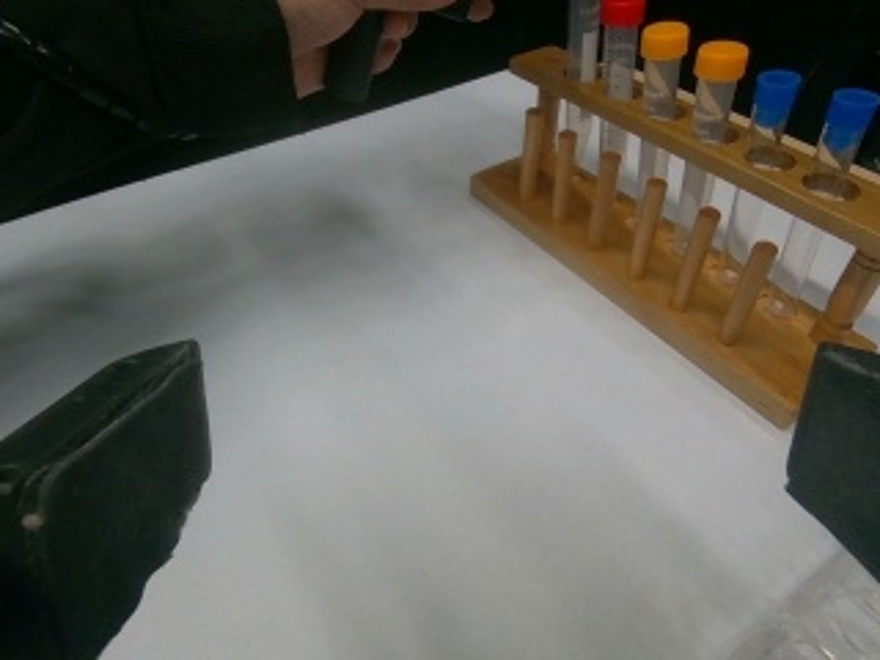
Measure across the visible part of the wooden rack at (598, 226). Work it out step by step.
Physical size ~ 23.0 cm
Edges: (513, 61), (855, 314)
Apparent size = sqrt((855 - 513)**2 + (314 - 61)**2) = 425 px
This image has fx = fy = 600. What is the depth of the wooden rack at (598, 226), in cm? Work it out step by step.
Distance from the camera = focal length * physical size / apparent size = 600 * 23.0 / 425 = 32.5 cm
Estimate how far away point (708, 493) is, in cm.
24.9
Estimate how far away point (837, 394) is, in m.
0.077
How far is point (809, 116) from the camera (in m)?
1.387
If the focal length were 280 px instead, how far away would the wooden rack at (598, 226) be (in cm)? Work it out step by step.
Distance from the camera = focal length * physical size / apparent size = 280 * 23.0 / 425 = 15.2 cm
